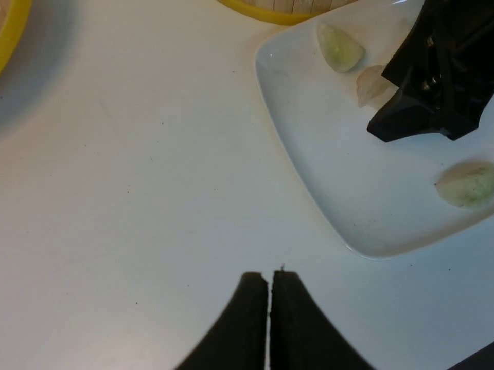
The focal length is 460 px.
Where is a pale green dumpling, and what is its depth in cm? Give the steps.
Location: (342, 52)
Edges: (317, 33), (356, 65)
Size in pixels = √((356 - 317)² + (65 - 33)²) = 50 px
Actual size ≈ 5.0 cm
Distance = focal length × actual size / size in pixels = 460 × 5.0 / 50 = 46.0 cm
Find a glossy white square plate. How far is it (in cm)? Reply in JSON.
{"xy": [369, 178], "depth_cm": 41.8}
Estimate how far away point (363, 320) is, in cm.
38.6
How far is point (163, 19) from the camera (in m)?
0.456
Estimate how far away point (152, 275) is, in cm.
38.5
